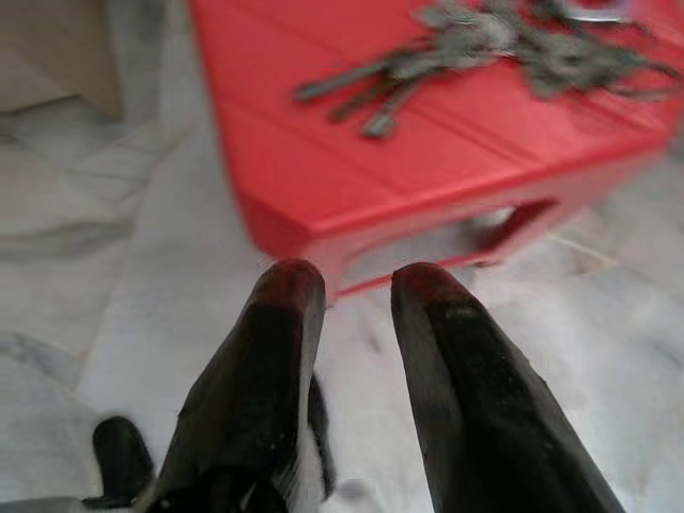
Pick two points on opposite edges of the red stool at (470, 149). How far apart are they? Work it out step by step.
True size ≈ 22.8 cm
Endpoints: (224, 149), (663, 149)
Size in pixels = 663 - 224 = 439 px
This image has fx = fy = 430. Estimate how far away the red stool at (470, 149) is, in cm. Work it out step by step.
Distance = focal length * true size / size in pixels = 430 * 22.8 / 439 = 22.3 cm
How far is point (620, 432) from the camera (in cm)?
63.5
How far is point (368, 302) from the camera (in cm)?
66.6
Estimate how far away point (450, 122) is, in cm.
22.3
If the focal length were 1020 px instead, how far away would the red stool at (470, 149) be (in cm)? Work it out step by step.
Distance = focal length * true size / size in pixels = 1020 * 22.8 / 439 = 53.0 cm
